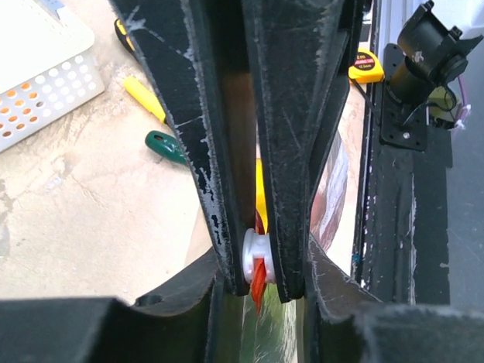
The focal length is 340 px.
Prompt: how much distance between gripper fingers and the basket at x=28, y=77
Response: Distance from the claw tips to the basket at x=28, y=77 is estimated at 34.1 centimetres.

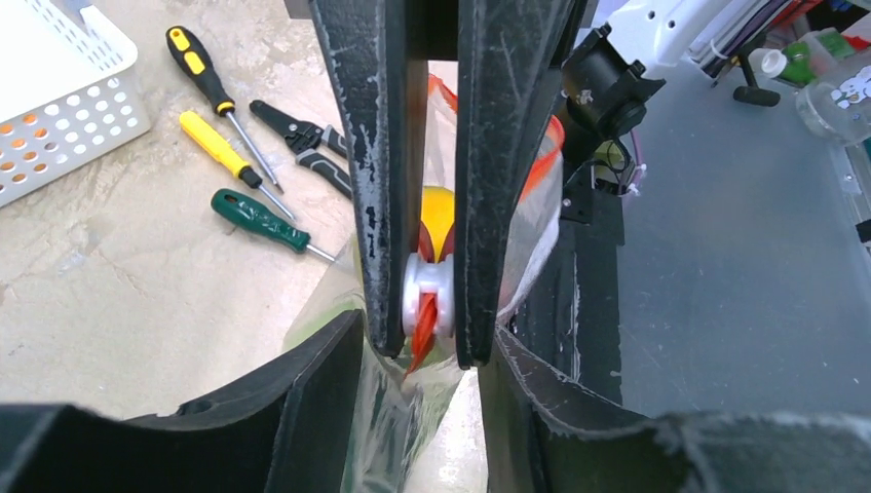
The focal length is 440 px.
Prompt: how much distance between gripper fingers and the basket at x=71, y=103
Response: Distance from the claw tips to the basket at x=71, y=103 is estimated at 33.9 centimetres.

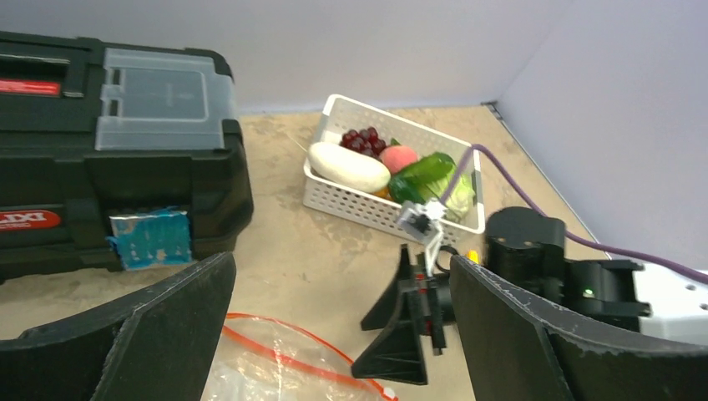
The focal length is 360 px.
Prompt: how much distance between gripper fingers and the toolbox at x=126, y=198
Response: Distance from the claw tips to the toolbox at x=126, y=198 is estimated at 28.0 centimetres.

